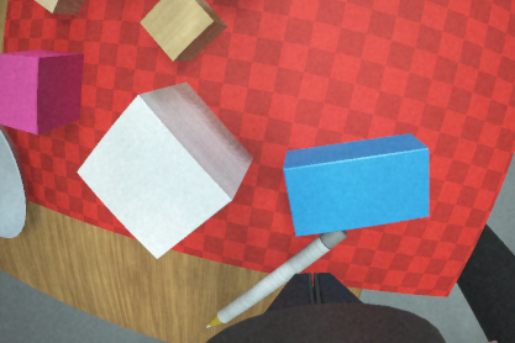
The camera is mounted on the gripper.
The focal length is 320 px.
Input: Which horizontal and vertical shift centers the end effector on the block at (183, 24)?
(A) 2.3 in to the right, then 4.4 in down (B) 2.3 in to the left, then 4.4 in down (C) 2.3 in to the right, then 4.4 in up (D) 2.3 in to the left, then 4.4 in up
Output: (D)
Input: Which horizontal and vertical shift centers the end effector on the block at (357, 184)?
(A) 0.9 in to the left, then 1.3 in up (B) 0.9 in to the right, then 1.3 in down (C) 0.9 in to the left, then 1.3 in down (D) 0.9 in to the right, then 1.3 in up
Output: (D)
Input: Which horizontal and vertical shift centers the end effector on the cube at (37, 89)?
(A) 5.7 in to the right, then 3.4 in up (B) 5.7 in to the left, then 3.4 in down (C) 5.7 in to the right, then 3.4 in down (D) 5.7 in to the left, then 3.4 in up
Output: (D)
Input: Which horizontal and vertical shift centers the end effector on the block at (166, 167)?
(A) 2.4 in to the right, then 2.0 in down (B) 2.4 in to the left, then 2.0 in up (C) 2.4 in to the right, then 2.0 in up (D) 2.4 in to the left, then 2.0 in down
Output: (B)
